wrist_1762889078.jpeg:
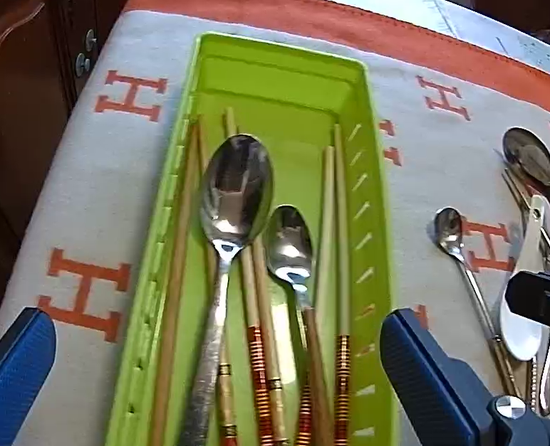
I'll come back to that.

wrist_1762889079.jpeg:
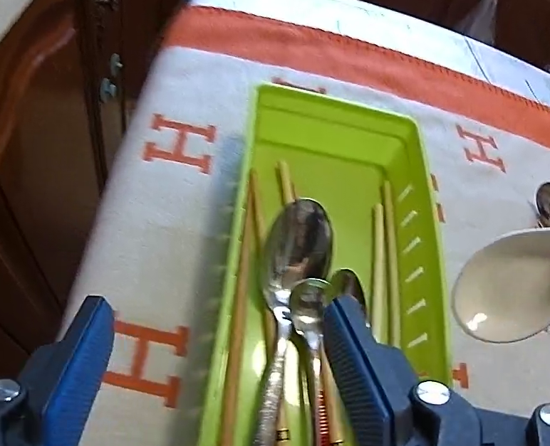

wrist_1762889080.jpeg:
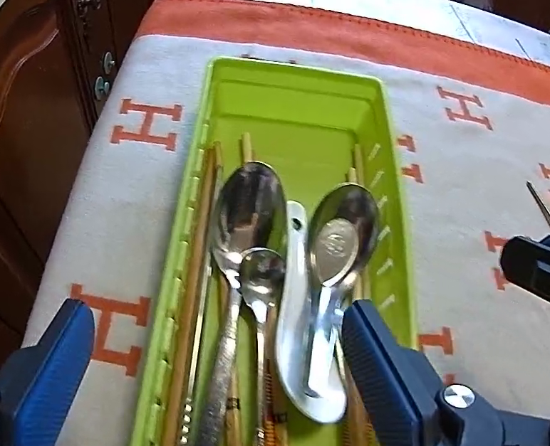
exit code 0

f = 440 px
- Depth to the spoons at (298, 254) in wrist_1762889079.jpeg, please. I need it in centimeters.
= 23.4
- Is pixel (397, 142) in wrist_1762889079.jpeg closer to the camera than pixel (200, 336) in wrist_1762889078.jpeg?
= Nope.
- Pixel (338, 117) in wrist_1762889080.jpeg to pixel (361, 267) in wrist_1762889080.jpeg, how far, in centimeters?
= 12.0
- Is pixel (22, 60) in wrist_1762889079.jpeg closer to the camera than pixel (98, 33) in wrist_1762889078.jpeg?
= Yep.
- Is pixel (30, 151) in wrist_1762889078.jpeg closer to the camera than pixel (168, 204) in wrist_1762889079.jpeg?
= Nope.
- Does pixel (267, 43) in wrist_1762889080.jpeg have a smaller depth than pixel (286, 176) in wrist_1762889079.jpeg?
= Nope.
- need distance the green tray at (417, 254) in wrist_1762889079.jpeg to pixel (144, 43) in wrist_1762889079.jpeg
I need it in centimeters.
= 71.4
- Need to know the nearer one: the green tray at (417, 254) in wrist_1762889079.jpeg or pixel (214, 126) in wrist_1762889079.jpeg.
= green tray at (417, 254) in wrist_1762889079.jpeg
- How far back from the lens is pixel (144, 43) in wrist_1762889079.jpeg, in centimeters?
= 76.8
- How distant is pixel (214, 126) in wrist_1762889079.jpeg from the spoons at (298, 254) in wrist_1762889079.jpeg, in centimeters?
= 12.6
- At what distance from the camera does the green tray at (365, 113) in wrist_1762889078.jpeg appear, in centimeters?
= 27.1
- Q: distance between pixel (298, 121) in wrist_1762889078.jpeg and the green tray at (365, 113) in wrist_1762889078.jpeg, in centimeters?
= 5.5
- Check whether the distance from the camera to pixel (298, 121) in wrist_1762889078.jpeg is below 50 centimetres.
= Yep.
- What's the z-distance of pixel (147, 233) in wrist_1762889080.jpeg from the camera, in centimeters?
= 24.8
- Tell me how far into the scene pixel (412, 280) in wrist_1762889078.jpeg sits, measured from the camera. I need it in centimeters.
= 26.4
